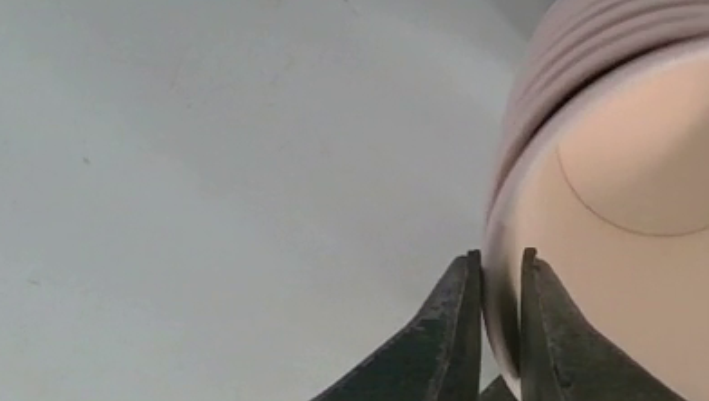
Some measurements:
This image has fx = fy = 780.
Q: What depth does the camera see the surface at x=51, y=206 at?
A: 416mm
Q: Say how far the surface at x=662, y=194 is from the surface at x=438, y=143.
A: 162mm
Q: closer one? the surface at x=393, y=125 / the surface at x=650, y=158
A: The surface at x=650, y=158
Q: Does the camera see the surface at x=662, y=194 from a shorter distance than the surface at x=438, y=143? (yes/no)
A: Yes
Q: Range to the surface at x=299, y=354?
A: 414mm
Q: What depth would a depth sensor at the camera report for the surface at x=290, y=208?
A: 387mm
